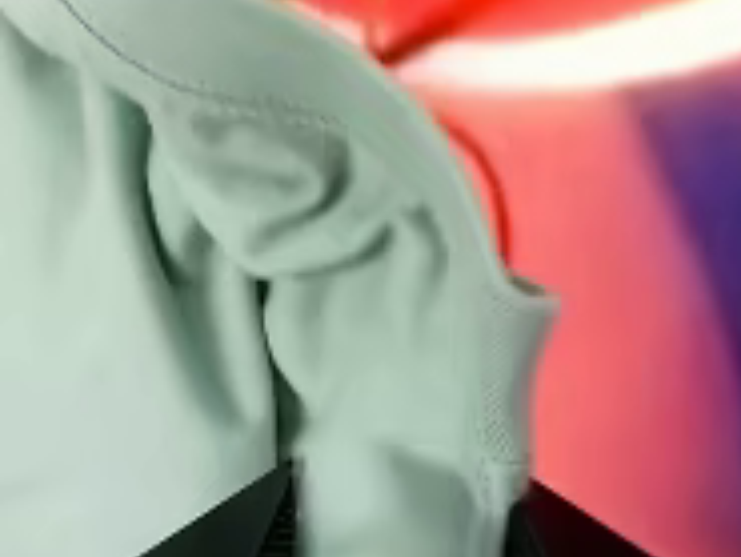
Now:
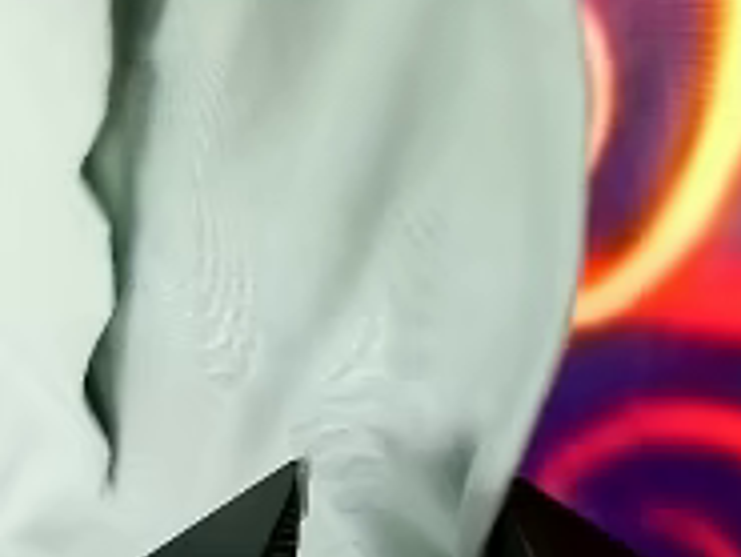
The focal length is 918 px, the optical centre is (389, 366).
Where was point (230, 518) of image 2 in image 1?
on the gripper
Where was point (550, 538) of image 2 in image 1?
on the gripper
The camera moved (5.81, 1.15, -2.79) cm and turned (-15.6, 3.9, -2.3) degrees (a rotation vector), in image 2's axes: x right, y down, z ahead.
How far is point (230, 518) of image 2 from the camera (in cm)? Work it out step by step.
In image 1: it moves with the camera, so can't triangulate
Estimated depth ≈ 16.7 cm
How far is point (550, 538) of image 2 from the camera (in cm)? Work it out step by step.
In image 1: it moves with the camera, so can't triangulate
Estimated depth ≈ 15.8 cm
